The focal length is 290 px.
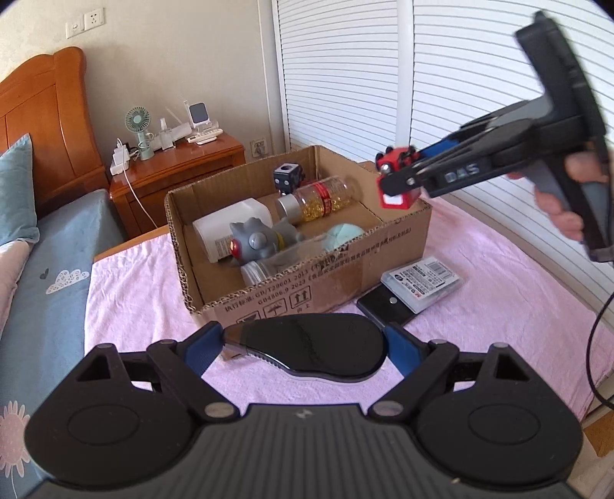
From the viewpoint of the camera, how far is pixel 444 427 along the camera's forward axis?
0.049 m

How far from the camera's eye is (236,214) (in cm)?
31.9

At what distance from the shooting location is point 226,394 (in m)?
0.220

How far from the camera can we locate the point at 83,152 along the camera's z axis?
2.442ft

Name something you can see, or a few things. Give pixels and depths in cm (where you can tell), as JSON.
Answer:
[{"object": "pink cloth", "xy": [499, 299], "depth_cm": 26.4}, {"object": "white container", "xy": [230, 227]}, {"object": "open cardboard box", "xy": [307, 292], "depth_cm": 24.1}, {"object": "pill bottle", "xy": [319, 200], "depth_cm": 35.1}, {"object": "clear plastic case", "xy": [422, 284]}, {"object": "black glossy oval case", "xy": [307, 347], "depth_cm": 13.0}]

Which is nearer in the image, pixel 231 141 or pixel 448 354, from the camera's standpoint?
pixel 448 354

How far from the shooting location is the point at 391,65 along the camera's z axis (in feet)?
1.966

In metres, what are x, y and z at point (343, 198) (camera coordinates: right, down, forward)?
(0.054, -0.077, 0.367)

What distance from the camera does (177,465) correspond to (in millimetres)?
39

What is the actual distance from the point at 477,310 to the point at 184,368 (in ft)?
0.948

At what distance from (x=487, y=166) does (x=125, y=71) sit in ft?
4.142

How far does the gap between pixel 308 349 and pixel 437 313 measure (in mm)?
193

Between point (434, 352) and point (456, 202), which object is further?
point (456, 202)

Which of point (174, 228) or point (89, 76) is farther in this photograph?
point (89, 76)

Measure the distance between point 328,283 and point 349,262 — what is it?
25mm

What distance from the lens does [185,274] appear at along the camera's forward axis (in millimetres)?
225

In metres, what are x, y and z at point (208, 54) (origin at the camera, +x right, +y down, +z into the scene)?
(-0.401, -0.869, 0.948)

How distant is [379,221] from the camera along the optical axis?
0.360 meters
